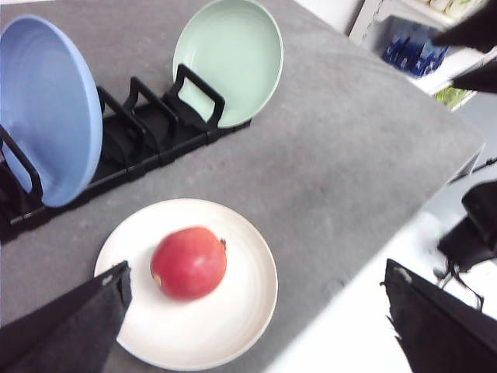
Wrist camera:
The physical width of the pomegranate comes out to 83 millimetres.
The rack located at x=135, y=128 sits 464 millimetres from the camera.
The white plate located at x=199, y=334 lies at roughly 384 millimetres from the camera.
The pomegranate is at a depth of 376 millimetres.
